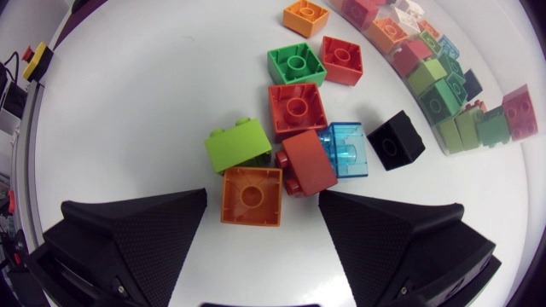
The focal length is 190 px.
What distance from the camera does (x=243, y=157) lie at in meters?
0.10

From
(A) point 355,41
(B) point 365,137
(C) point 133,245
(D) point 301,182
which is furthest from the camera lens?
(A) point 355,41

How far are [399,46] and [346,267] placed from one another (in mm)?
174

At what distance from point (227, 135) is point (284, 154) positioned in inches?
1.24

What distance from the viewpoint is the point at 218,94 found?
0.469 ft

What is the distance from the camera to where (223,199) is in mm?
97

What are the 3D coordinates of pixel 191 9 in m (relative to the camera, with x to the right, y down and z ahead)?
(-0.088, -0.160, 0.180)

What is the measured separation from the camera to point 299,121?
116 millimetres

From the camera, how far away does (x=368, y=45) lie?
0.522ft

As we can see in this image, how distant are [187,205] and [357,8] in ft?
0.71

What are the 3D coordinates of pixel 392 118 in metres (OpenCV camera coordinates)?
(0.079, -0.016, 0.103)

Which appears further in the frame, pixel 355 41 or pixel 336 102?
pixel 355 41

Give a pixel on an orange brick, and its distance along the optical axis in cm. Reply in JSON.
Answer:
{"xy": [252, 195], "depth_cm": 10.3}

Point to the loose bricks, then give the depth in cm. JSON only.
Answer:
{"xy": [297, 107], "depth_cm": 12.2}

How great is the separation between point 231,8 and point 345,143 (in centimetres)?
18.9

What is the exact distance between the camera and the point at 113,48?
17.0 cm

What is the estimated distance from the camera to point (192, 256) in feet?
0.36

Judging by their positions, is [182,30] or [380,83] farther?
[182,30]

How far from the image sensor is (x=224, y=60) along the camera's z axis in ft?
0.50
